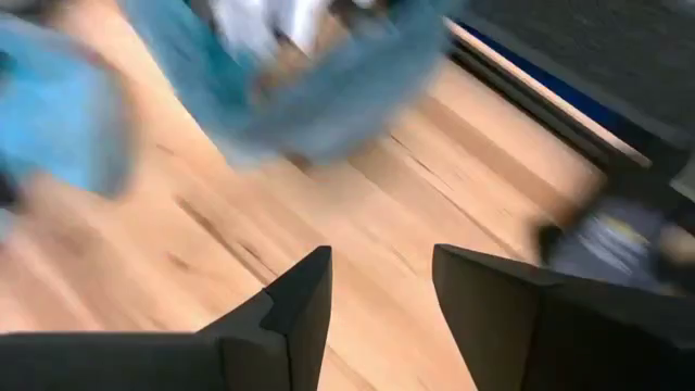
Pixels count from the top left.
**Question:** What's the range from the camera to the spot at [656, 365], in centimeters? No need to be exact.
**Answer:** 4 cm.

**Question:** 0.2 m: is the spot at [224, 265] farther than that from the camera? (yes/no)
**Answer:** Yes.

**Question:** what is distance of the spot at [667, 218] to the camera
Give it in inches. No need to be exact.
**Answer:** 14 in.

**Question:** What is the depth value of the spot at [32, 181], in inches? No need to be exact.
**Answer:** 18 in.

